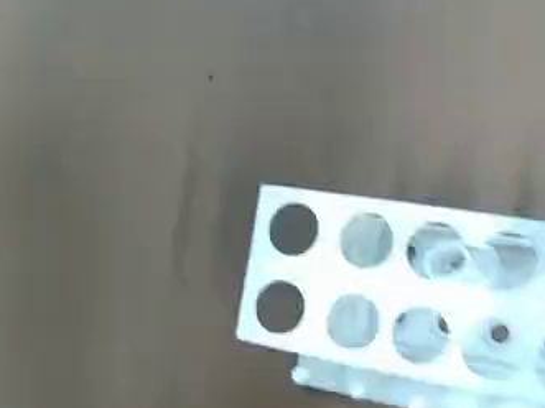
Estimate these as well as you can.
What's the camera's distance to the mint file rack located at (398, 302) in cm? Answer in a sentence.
I don't see any mint file rack in this image.
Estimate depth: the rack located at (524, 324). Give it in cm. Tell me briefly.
23.0 centimeters or so.
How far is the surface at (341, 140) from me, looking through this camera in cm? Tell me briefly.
36.6 centimeters, roughly.
